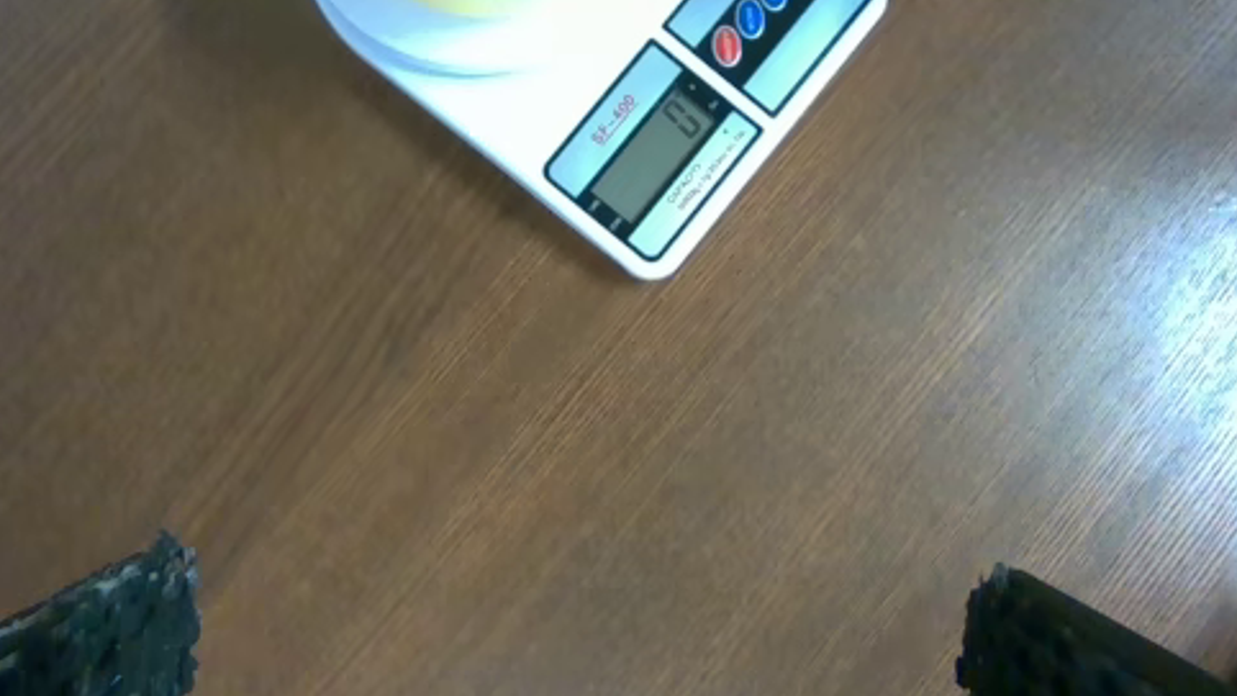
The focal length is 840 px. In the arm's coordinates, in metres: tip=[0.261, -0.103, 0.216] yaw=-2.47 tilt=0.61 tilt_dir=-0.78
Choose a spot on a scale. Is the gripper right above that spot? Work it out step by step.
Scale: pixel (630, 96)
Spot straight below the gripper: (636, 489)
Gap right in the picture ≈ -0.003 m
Gap up in the picture ≈ 0.148 m
Picture right, in the arm's axes = (cos(yaw), sin(yaw)) = (cos(-2.47), sin(-2.47)) = (-0.783, -0.622)
Picture up, in the arm's axes = (-sin(yaw), cos(yaw)) = (0.622, -0.783)
Move = gap right × picture right + gap up × picture up = -0.003 × (-0.783, -0.622) + 0.148 × (0.622, -0.783) = (0.094, -0.114) m
Goal = tip + move = (0.261, -0.103) + (0.094, -0.114) = (0.355, -0.217) m
Length of the move = √(0.094² + (-0.114)²) = 0.148 m
Lined up (within 0.02 m)? 0.148 ≥ 0.02, so no
